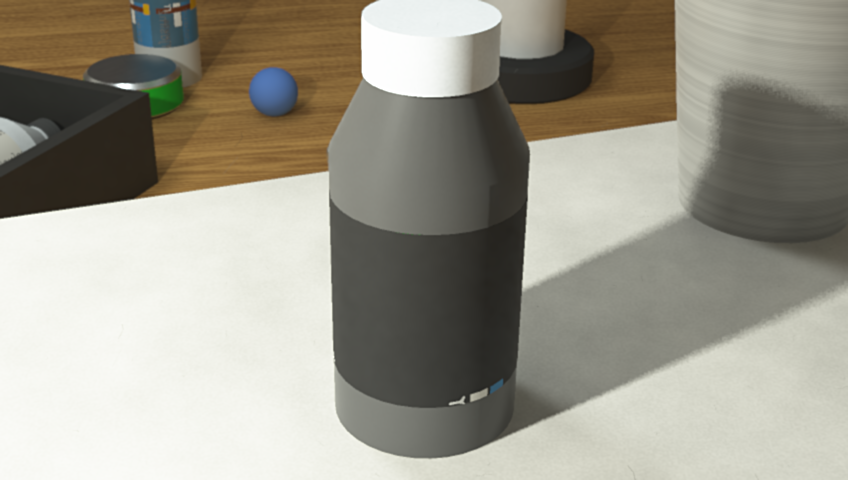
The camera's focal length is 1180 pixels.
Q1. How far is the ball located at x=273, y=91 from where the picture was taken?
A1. 39.9 inches

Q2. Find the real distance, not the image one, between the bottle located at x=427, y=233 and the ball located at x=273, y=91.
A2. 30.8 inches

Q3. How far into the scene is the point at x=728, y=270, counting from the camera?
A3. 14.3 inches

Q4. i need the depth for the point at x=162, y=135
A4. 39.4 inches

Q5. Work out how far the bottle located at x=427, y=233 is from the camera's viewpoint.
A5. 10.0 inches

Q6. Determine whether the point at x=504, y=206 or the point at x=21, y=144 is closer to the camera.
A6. the point at x=504, y=206

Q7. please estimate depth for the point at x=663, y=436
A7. 11.5 inches

